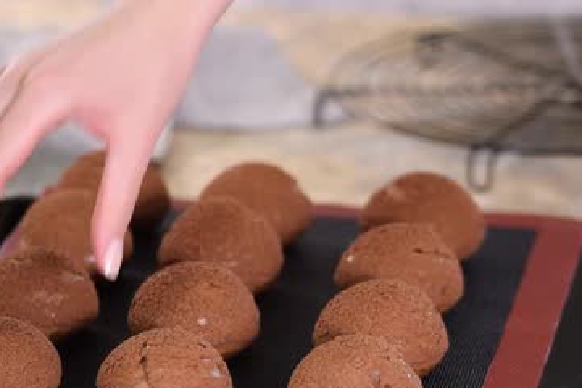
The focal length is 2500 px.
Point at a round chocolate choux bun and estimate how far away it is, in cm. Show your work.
Location: (165, 383)
Edge pixels: (95, 383), (231, 383)
Apparent span = 231 − 95 = 136 px
Actual span ≈ 6.3 cm
Distance from the camera = focal length × actual span ÷ apparent span = 2500 × 6.3 ÷ 136 = 115.8 cm
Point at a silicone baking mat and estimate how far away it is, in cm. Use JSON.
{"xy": [263, 371], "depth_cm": 124.2}
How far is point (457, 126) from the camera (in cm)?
163.7
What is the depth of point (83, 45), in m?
1.154
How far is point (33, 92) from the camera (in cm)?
114.7
